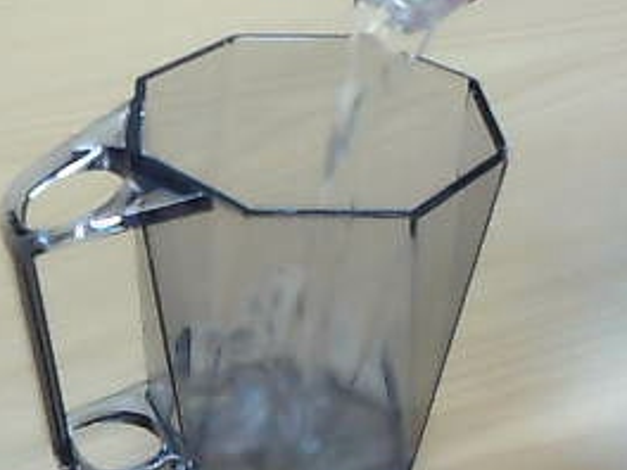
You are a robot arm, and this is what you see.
1. Let me know whether pixel (547, 397) is farther from the camera than 40 centimetres. Reply YES or NO.
NO
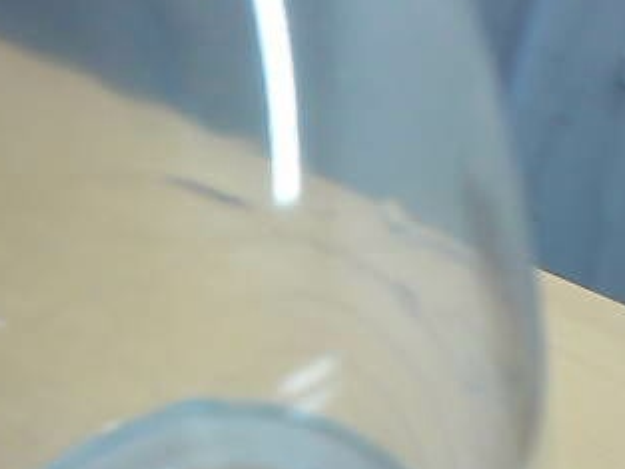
2. Let me know whether pixel (594, 344) is farther from the camera than 90 centimetres. Reply YES or NO.
NO
